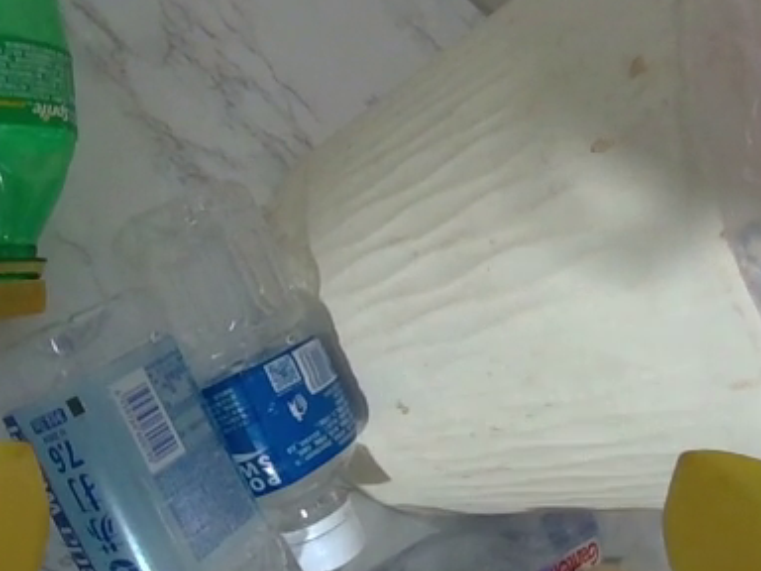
**Question:** In a horizontally flipped print of this photo, which half, left or right, should you tell a friend to check for the yellow cap at <0, 288>?
**Answer:** right

**Question:** With the camera held level facing north, which way from centre lies the yellow cap at <0, 288>, east or west?
**Answer:** west

